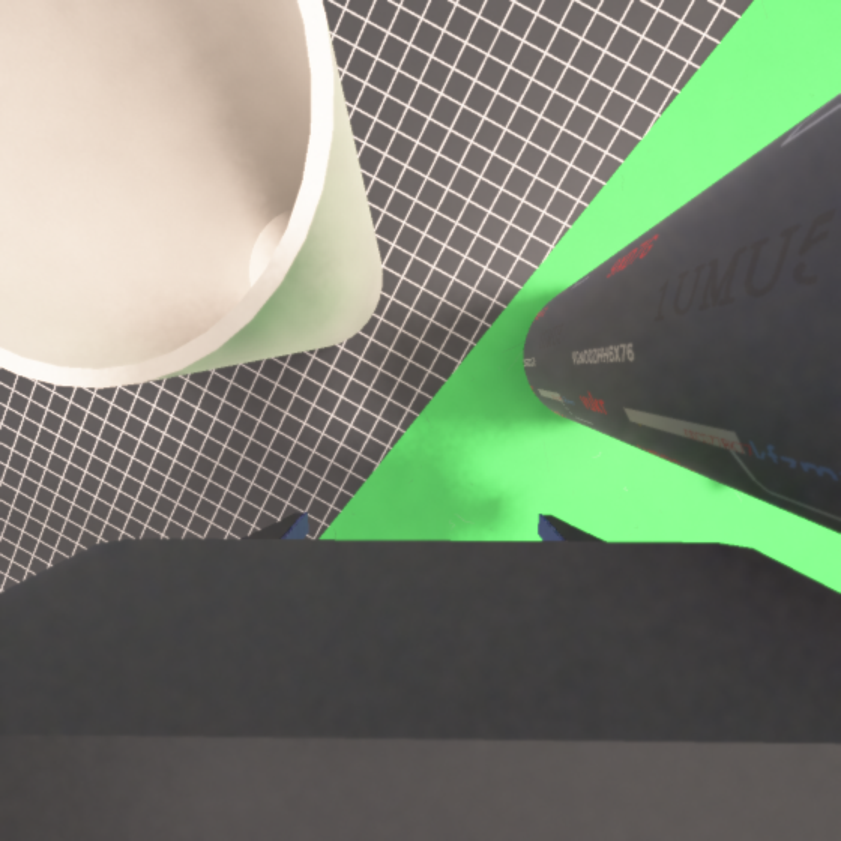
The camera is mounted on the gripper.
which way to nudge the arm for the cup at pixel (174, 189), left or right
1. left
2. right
1
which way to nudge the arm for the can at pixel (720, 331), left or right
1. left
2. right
2
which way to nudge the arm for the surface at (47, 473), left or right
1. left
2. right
1
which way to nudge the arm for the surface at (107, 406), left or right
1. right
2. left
2
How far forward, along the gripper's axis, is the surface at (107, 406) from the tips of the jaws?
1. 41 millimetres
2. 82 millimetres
1
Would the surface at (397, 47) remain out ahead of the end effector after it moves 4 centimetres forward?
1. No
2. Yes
1
